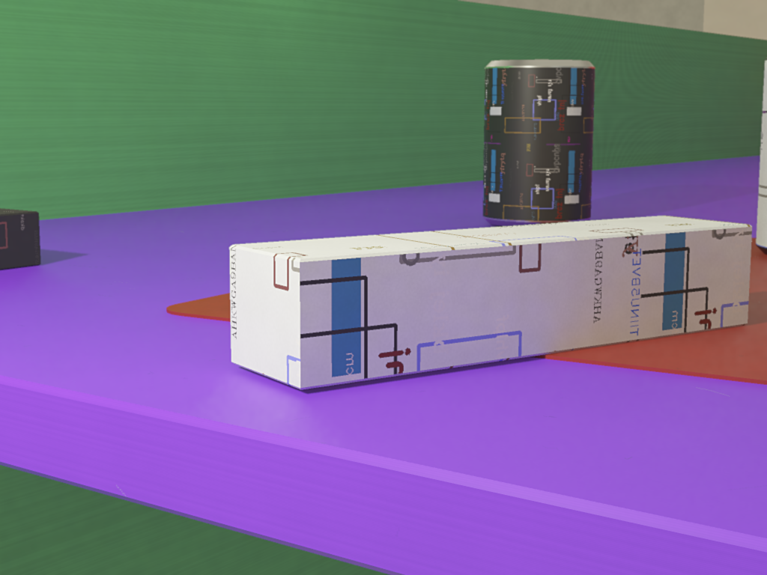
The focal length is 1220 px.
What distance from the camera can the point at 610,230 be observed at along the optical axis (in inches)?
16.68

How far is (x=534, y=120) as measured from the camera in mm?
799

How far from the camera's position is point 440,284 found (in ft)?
1.221

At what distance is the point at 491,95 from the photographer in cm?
81.7

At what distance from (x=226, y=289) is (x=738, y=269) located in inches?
8.81

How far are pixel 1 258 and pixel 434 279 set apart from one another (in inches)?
12.28

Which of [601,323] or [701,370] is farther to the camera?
[601,323]

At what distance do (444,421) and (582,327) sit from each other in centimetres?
10.3

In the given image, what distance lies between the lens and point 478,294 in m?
0.381

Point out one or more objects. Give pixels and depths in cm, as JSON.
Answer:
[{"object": "box", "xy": [479, 295], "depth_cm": 38.1}]

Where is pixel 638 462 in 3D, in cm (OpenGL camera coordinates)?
(5.9, -4.1, -28.5)

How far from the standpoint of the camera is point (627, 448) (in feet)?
0.971

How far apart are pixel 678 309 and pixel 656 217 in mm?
55

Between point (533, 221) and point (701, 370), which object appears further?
point (533, 221)

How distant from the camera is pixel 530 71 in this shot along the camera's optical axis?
79.5 cm

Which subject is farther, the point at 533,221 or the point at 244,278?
the point at 533,221

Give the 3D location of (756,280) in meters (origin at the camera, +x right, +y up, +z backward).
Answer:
(0.174, 0.003, -0.573)

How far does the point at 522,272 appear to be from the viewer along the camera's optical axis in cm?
39.0
